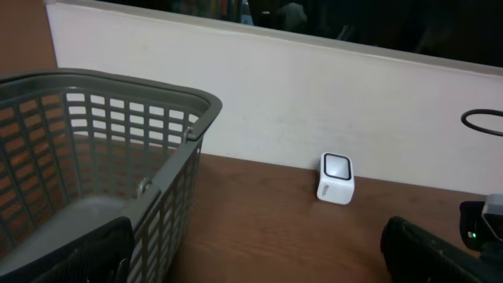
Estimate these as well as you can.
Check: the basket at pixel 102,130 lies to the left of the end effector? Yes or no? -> yes
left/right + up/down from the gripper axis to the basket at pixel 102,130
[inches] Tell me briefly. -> Shift 10.5 in left and 4.3 in down.
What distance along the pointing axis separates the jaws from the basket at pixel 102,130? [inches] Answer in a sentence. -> Only counting the approach direction, the basket at pixel 102,130 is forward of the fingertip plane by 13.4 in.
